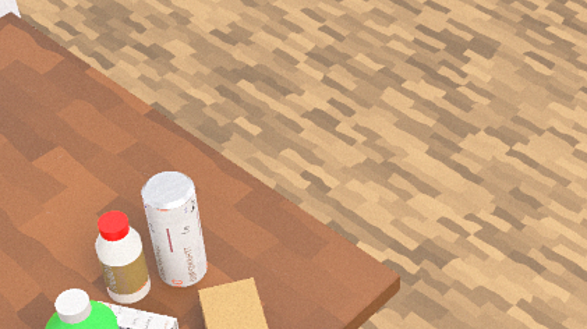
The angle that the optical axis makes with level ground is 45 degrees.
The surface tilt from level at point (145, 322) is 0 degrees.
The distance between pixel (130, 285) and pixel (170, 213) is 108 millimeters.
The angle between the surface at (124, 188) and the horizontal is 0 degrees.
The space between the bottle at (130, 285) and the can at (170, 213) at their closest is 11 millimeters.
